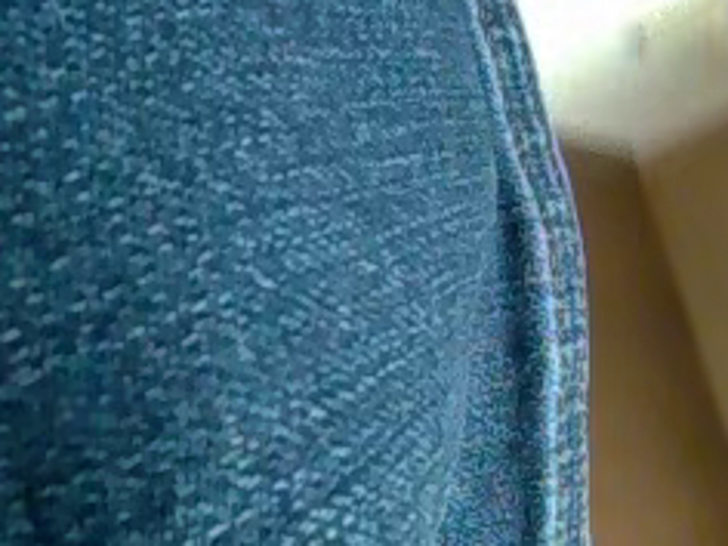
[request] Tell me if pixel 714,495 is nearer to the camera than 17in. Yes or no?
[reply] no
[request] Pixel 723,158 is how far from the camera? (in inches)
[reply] 40.2in
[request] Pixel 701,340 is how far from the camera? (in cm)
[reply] 100.4cm
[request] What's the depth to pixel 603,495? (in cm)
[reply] 79.5cm
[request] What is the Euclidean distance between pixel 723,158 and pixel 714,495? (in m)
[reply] 0.325m
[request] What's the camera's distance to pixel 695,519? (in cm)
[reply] 87.7cm
